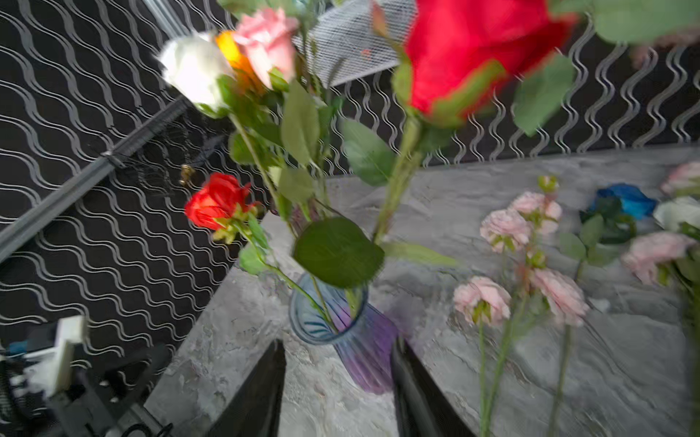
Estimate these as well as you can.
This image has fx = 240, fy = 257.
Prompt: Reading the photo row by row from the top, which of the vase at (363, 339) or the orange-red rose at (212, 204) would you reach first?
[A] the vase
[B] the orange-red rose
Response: [B]

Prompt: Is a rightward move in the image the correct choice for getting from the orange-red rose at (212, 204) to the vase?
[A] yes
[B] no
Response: [A]

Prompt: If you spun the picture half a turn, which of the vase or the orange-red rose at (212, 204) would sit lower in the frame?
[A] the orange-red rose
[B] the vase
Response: [A]

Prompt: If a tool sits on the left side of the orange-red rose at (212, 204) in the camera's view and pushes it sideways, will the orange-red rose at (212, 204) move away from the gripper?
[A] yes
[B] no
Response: [B]

